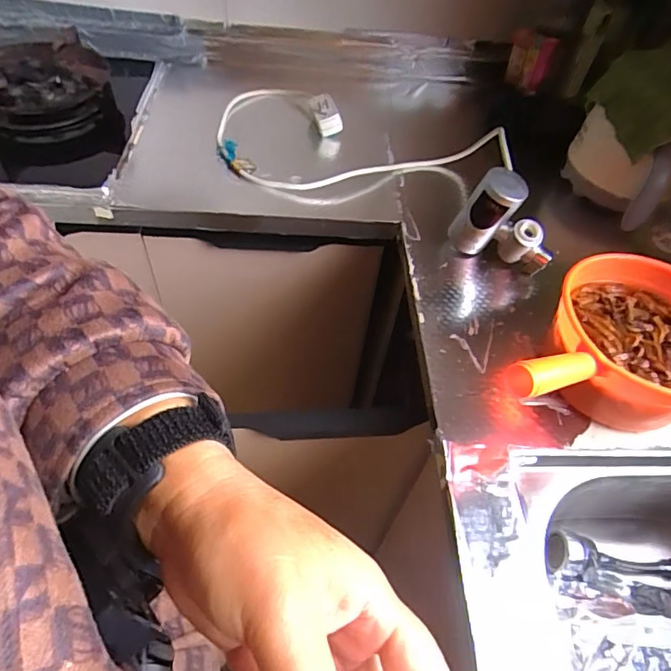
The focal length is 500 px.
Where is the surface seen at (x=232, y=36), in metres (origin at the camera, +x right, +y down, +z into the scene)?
(-0.210, -0.611, 1.021)

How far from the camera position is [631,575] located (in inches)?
24.39

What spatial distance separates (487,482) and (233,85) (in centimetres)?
95.2

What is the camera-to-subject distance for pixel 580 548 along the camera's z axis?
59.6 centimetres

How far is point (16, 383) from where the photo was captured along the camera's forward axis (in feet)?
0.659

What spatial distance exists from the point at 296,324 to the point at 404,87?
1.840ft

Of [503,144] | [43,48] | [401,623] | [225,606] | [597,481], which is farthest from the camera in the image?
[43,48]

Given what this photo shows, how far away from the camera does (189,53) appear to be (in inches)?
39.87

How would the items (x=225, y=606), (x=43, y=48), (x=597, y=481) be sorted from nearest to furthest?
(x=225, y=606)
(x=597, y=481)
(x=43, y=48)

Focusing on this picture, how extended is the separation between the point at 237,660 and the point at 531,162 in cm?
93.4

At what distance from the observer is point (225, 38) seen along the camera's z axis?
1.005 m

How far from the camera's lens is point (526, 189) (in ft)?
2.112

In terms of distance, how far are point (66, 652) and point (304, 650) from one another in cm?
6.4

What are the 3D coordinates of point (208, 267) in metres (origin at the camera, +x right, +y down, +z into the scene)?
(-0.219, -0.117, 0.863)

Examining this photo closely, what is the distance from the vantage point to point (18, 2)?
963 mm

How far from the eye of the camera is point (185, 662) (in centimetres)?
26.8

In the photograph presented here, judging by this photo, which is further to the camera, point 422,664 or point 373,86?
point 373,86

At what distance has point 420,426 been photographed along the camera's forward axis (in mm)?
630

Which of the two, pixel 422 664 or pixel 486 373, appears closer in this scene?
pixel 422 664

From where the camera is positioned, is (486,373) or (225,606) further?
(486,373)

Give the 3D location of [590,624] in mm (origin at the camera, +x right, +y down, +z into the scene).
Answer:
(279, 317, 549)

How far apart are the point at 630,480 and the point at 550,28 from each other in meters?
0.805

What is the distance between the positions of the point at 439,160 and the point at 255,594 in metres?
0.827
